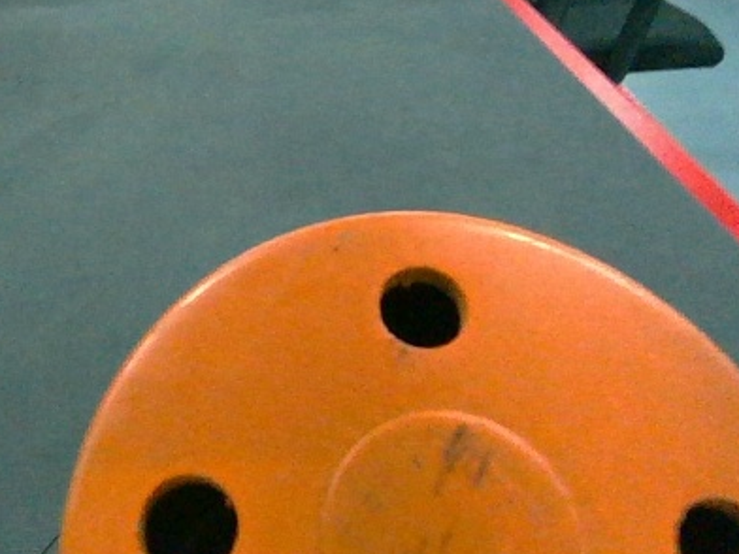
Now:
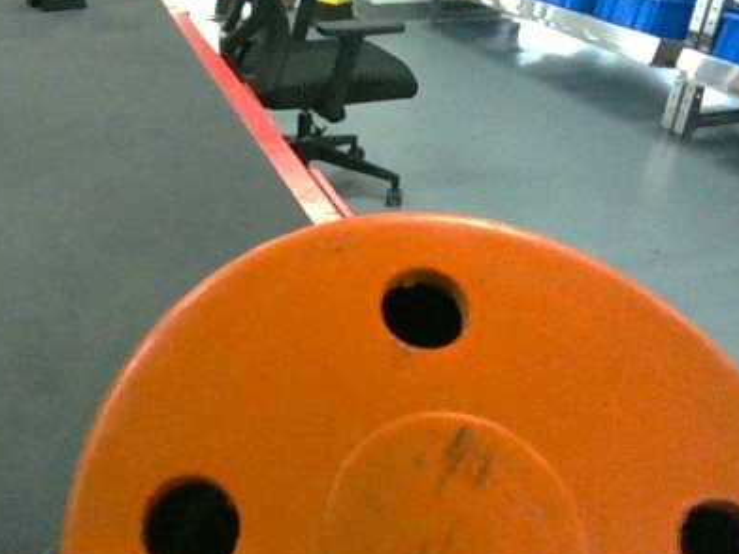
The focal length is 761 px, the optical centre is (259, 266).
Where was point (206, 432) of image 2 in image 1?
moved
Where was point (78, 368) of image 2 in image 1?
out of view
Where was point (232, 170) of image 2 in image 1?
[655, 222]
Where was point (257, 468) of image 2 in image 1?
moved
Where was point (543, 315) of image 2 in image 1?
moved
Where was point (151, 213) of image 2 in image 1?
hidden
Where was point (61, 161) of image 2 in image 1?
[419, 194]
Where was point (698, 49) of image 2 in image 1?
out of view
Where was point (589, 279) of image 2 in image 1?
on the gripper
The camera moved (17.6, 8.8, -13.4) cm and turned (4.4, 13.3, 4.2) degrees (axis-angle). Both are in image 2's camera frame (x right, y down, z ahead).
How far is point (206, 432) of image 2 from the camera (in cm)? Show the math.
Same point in image 1: it moved, so can't triangulate
Depth ≈ 7.5 cm
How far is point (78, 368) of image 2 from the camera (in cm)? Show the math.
Same point in image 1: out of view, so can't triangulate
Depth ≈ 45.8 cm
